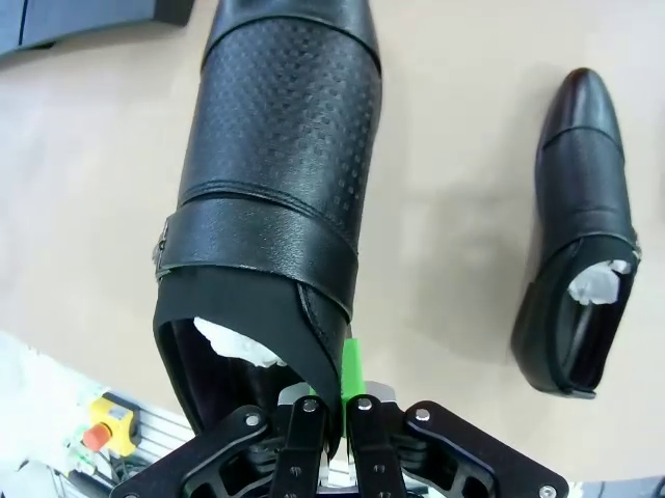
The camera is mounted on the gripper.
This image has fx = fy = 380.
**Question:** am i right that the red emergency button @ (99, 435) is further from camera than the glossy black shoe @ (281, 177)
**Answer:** Yes

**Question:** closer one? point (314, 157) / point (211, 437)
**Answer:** Point (211, 437)

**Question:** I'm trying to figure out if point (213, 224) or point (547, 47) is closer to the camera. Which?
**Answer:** Point (213, 224)

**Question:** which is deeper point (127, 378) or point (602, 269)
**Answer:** Point (127, 378)

